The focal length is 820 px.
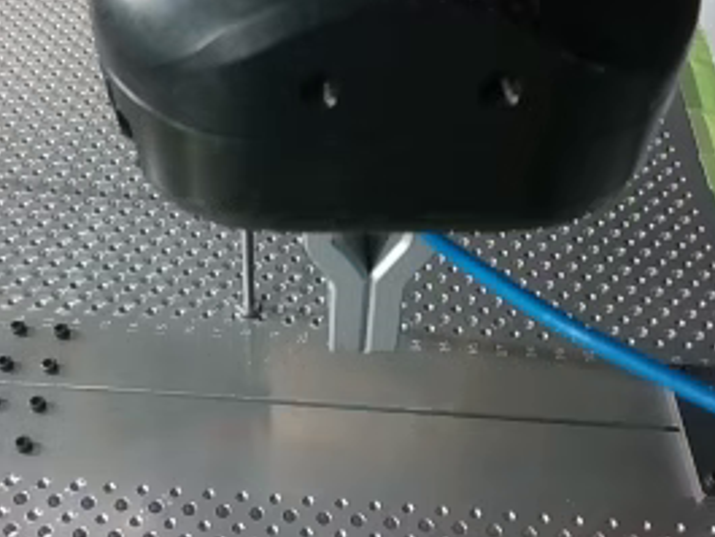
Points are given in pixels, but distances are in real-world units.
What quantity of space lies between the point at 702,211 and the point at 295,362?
0.370 meters

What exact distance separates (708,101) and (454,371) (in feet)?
1.404

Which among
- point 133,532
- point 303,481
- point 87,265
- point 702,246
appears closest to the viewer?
point 133,532

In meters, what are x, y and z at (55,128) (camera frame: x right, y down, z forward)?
(-0.266, -0.124, 0.710)

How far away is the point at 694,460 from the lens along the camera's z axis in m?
0.528

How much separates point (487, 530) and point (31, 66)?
0.592 m

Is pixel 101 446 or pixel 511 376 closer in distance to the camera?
pixel 101 446

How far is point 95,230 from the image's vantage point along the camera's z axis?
62.9 cm

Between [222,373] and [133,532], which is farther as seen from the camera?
[222,373]

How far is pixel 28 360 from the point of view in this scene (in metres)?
0.542

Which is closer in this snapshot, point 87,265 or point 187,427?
point 187,427

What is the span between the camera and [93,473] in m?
0.490

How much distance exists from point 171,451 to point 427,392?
173 millimetres

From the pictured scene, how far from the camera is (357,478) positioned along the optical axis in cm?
50.3

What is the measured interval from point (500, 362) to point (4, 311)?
35.1 centimetres

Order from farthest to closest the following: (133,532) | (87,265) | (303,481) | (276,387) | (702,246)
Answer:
(702,246) > (87,265) > (276,387) > (303,481) > (133,532)

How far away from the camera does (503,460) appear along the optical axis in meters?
0.521

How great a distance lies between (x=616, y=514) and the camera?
1.649ft

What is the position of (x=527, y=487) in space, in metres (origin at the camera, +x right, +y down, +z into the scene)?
(0.103, 0.134, 0.510)

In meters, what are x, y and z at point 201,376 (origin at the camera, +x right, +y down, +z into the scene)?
(-0.105, 0.073, 0.545)

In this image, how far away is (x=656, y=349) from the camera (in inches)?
23.39

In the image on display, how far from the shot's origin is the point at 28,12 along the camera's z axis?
832mm

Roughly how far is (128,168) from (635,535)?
1.540 ft
